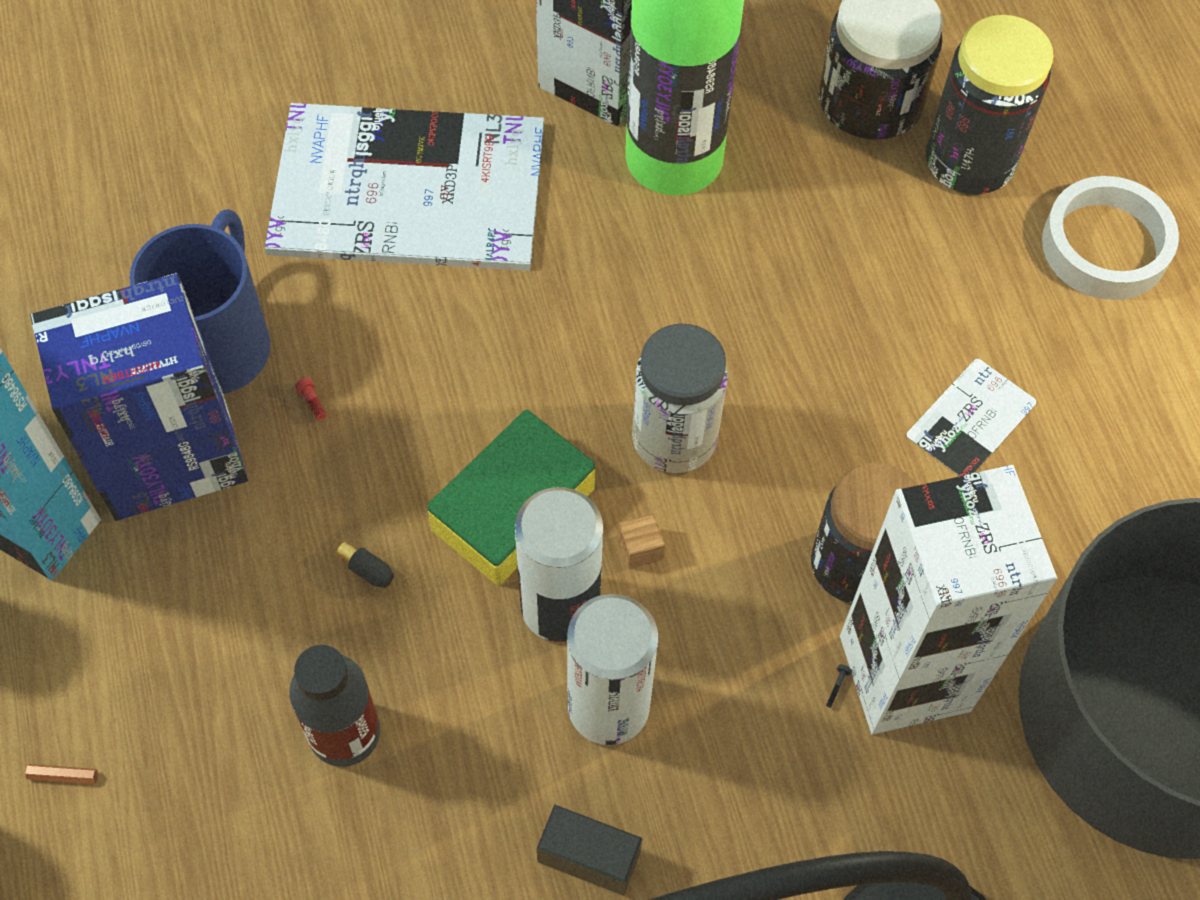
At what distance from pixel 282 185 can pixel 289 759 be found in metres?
0.444

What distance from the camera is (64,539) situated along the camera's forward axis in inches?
44.65

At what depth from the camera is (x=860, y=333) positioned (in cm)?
124.5

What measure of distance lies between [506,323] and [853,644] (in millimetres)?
349

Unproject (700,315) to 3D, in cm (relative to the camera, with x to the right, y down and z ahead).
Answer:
(7.4, -9.9, 125.0)

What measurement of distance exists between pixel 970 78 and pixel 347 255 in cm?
46.7

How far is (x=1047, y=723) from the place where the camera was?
1.056 metres

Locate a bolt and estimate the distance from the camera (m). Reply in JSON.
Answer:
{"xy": [838, 683], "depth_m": 1.114}

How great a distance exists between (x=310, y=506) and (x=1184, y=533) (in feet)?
1.907

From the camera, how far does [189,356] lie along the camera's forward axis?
3.422 ft

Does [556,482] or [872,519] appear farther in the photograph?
[556,482]

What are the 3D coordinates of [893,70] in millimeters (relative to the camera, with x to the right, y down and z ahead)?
(216, -279, 1252)

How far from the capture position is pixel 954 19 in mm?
1382

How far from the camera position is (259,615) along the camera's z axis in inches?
44.79

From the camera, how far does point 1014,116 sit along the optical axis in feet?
3.983

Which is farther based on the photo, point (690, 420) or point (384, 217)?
point (384, 217)

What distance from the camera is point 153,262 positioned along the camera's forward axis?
1169mm

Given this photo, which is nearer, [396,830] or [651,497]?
[396,830]
